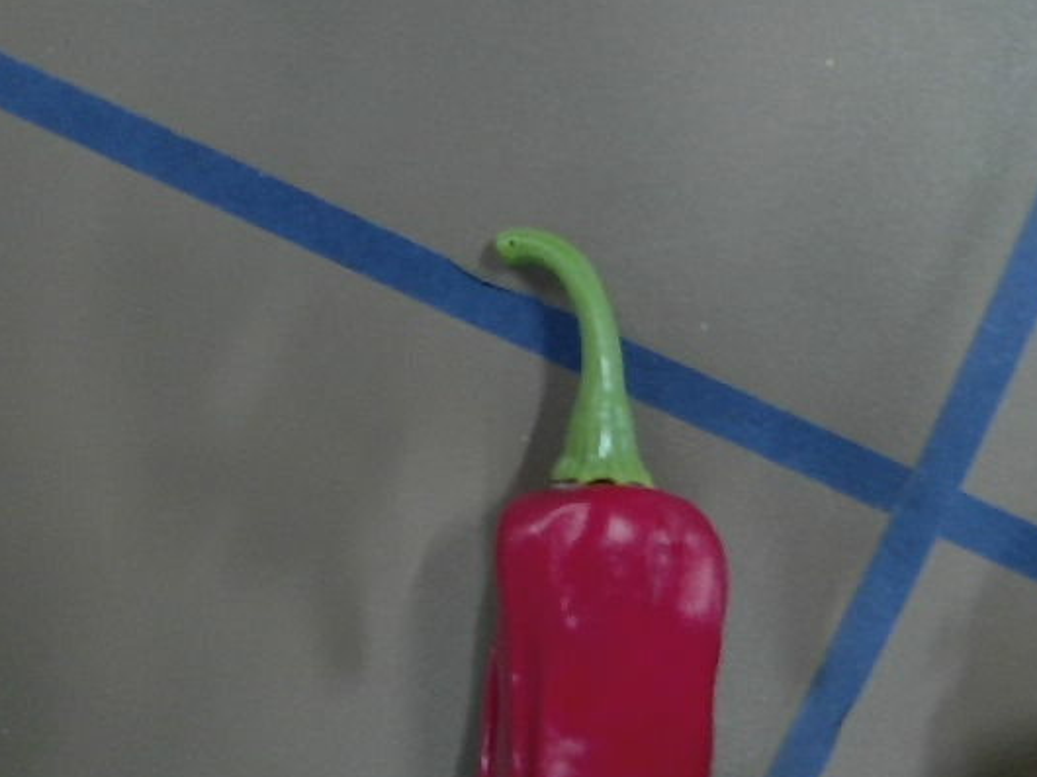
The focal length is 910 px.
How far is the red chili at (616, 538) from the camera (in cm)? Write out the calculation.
Physical size ~ 3.9 cm
Edges: (499, 533), (721, 544)
Apparent size = sqrt((721 - 499)**2 + (544 - 533)**2) = 222 px
Depth = focal length * physical size / apparent size = 910 * 3.9 / 222 = 16.0 cm
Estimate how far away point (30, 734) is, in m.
0.188
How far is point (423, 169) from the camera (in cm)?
17.6
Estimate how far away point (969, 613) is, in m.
0.179
